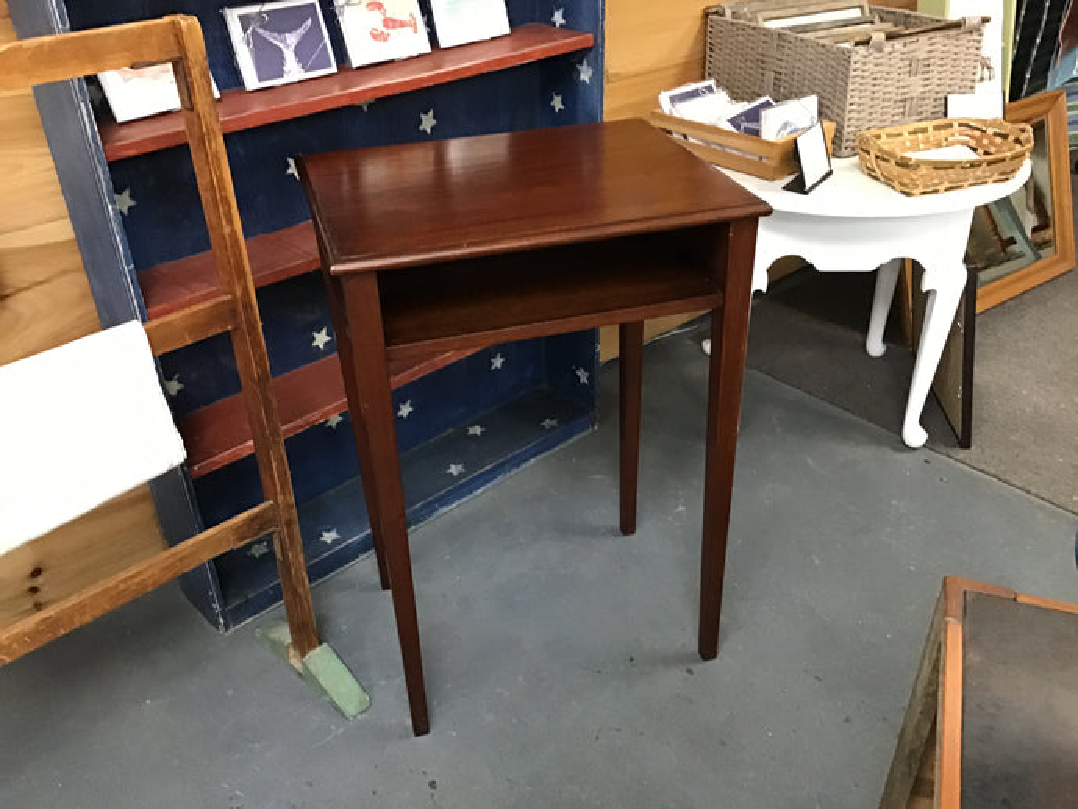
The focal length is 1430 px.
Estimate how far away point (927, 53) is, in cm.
252.2
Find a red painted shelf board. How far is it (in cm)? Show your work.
Position in the image: (352, 89)
Endpoints: (103, 146), (586, 33)
Span in the image = sqrt((586 - 103)**2 + (146 - 33)**2) = 496 px
Physical span ~ 72.2 cm
Distance from the camera = focal length * physical span / span in the image = 1430 * 72.2 / 496 = 208.2 cm
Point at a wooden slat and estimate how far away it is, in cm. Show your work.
Position in the image: (244, 320)
Endpoints: (183, 16), (310, 648)
Span in the image = sqrt((310 - 183)**2 + (648 - 16)**2) = 645 px
Physical span ~ 82.8 cm
Distance from the camera = focal length * physical span / span in the image = 1430 * 82.8 / 645 = 183.6 cm
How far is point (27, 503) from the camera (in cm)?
172.5
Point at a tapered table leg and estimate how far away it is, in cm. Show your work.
Position in the image: (385, 470)
Endpoints: (356, 274), (422, 733)
Span in the image = sqrt((422 - 356)**2 + (733 - 274)**2) = 464 px
Physical span ~ 58.9 cm
Distance from the camera = focal length * physical span / span in the image = 1430 * 58.9 / 464 = 181.5 cm
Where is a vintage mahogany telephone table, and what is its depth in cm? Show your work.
Position in the image: (525, 285)
Endpoints: (333, 322), (750, 256)
Span in the image = sqrt((750 - 333)**2 + (322 - 256)**2) = 422 px
Physical span ~ 55.1 cm
Distance from the camera = focal length * physical span / span in the image = 1430 * 55.1 / 422 = 186.7 cm
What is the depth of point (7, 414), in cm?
168.4
